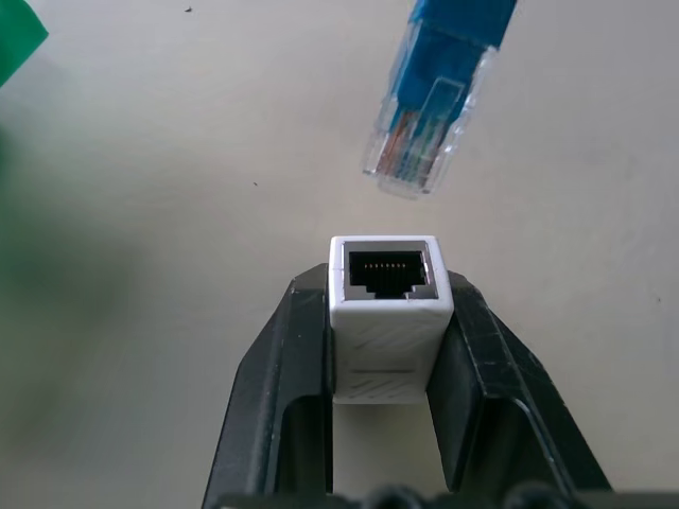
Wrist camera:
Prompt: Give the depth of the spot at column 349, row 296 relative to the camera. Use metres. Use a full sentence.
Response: From the lens, the spot at column 349, row 296 is about 0.072 metres away.

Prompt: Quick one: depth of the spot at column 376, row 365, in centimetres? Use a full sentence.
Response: The distance from the camera to the spot at column 376, row 365 is 8.0 centimetres.

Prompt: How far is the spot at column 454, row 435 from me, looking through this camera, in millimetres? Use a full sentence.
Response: The spot at column 454, row 435 has a depth from the camera of 68 millimetres.

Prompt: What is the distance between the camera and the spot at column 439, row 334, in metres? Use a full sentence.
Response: The z-distance from the camera to the spot at column 439, row 334 is 0.075 metres.

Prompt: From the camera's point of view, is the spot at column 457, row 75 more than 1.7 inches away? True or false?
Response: True

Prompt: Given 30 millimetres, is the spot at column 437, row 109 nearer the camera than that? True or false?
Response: False

